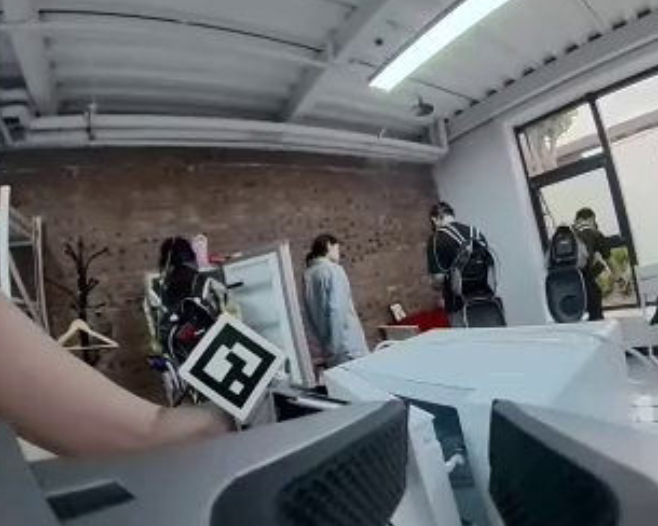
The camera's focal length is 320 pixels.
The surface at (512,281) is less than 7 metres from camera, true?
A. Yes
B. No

A

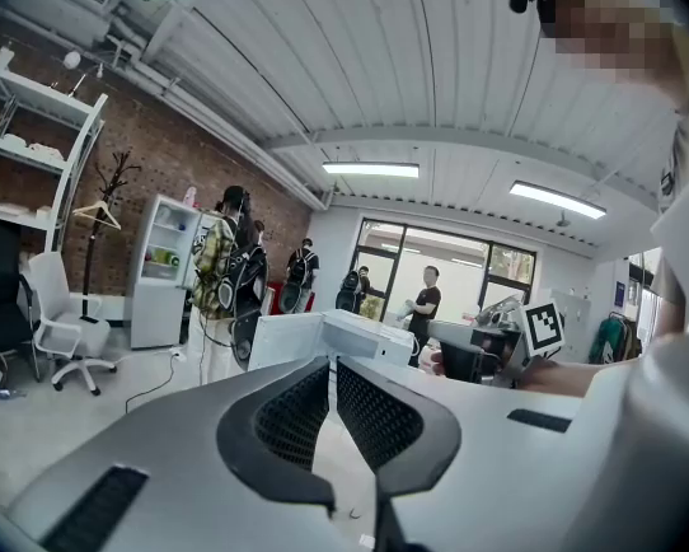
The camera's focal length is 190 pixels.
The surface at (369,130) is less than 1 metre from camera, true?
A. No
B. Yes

A

